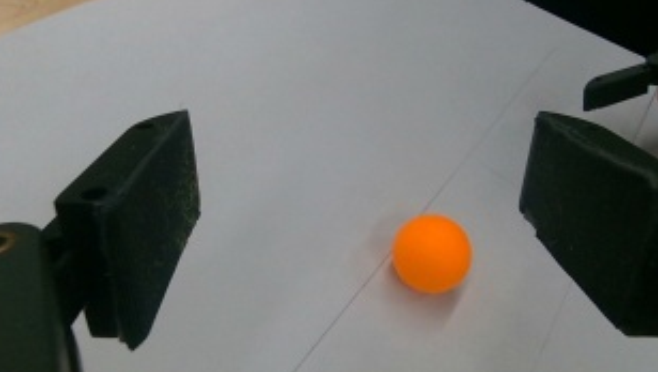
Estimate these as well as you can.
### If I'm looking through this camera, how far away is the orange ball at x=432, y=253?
Approximately 22.4 centimetres.

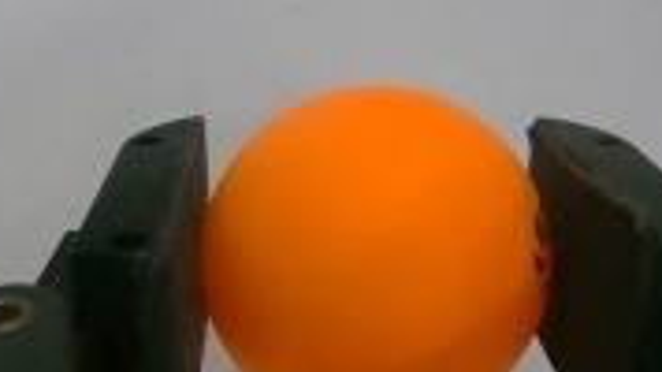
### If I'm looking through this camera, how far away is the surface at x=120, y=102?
Approximately 15.9 centimetres.

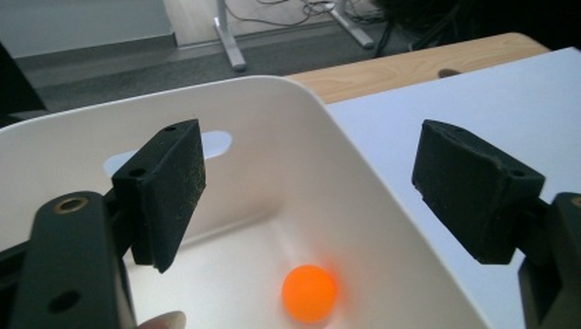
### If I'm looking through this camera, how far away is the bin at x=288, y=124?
Approximately 19.8 centimetres.

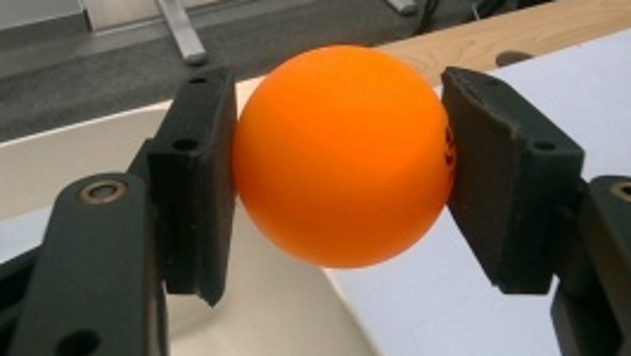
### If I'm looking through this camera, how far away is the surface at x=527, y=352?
Approximately 29.9 centimetres.

